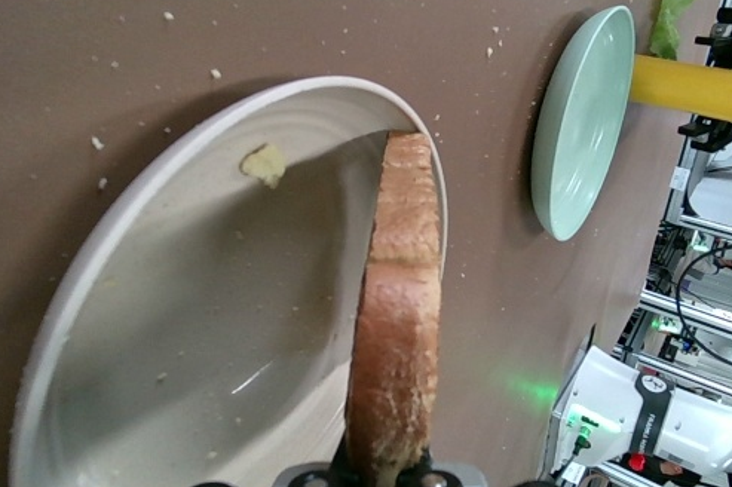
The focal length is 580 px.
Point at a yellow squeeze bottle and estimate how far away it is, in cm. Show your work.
Position in the image: (713, 92)
Endpoints: (715, 118), (723, 69)
Apparent size = sqrt((723 - 715)^2 + (118 - 69)^2) = 50 px
True size: about 4.5 cm
Depth = focal length * true size / apparent size = 580 * 4.5 / 50 = 52.2 cm
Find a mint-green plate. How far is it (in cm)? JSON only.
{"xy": [588, 89], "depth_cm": 50.3}
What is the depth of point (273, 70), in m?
0.194
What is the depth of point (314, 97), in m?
0.191
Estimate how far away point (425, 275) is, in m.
0.129
